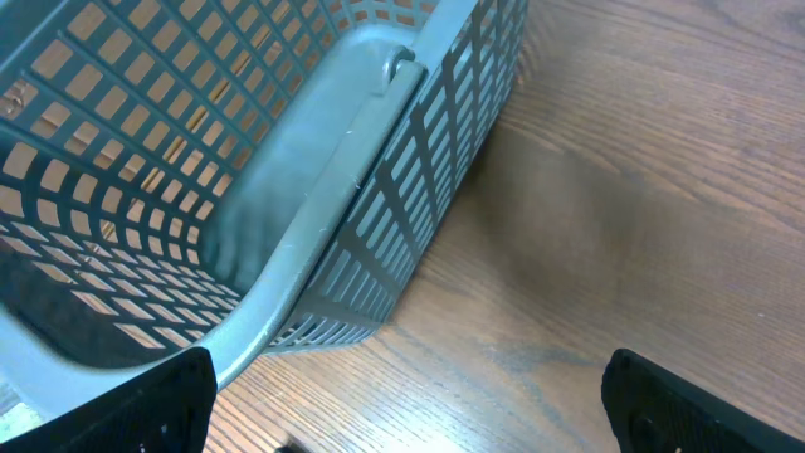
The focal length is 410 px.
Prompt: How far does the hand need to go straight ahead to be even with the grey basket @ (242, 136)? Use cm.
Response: For the fingertips to be even with the grey basket @ (242, 136), the arm must advance 37.0 centimeters.

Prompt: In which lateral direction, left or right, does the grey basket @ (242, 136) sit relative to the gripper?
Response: Aligning the TCP with the grey basket @ (242, 136) requires a shift to the left.

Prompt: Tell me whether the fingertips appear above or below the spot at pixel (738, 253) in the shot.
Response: In the shot, the fingertips are below the spot at pixel (738, 253).

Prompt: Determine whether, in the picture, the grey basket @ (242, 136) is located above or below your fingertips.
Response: In the picture, the grey basket @ (242, 136) is above the fingertips.

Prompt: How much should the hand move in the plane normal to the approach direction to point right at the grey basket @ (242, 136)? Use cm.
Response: The sideways and vertical offset from the gripper's axis to the grey basket @ (242, 136) is 17.8 centimeters left and 3.4 centimeters down.

